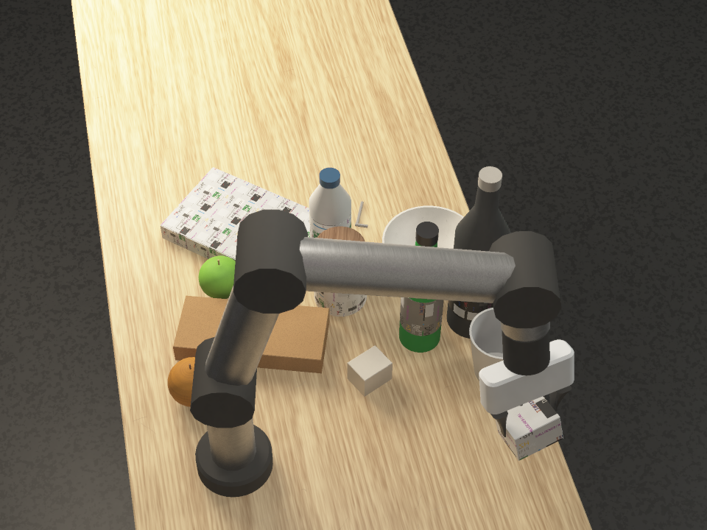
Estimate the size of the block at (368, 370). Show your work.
Physical size ≈ 6.0 cm
Endpoints: (351, 382), (387, 359)
Size in the image = √((387 - 351)² + (382 - 359)²) = 43 px
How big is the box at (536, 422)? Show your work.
Physical size ≈ 7.5 cm
Endpoints: (504, 440), (556, 413)
Size in the image = √((556 - 504)² + (440 - 413)²) = 59 px
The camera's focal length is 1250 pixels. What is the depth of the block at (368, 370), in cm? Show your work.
Distance = focal length × physical size / size in the image = 1250 × 6.0 / 43 = 174.4 cm
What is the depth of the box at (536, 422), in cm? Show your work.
Distance = focal length × physical size / size in the image = 1250 × 7.5 / 59 = 158.9 cm
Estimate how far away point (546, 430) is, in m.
1.570
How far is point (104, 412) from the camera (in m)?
2.731
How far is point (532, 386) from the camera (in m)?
1.528
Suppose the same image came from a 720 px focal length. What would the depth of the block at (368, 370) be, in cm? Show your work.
Distance = focal length × physical size / size in the image = 720 × 6.0 / 43 = 100.5 cm
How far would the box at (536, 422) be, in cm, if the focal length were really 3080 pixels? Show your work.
Distance = focal length × physical size / size in the image = 3080 × 7.5 / 59 = 391.5 cm
